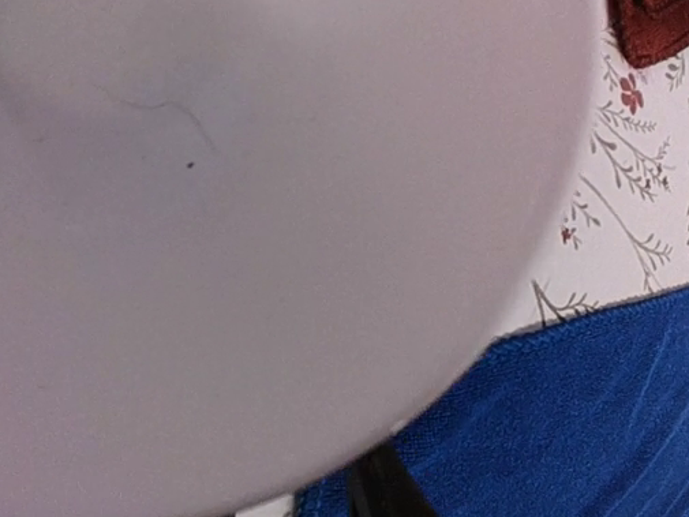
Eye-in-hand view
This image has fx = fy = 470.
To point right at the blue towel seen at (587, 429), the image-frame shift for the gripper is down.
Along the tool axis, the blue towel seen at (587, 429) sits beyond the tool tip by 2.4 centimeters.
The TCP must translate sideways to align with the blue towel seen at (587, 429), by 10.8 centimeters right.
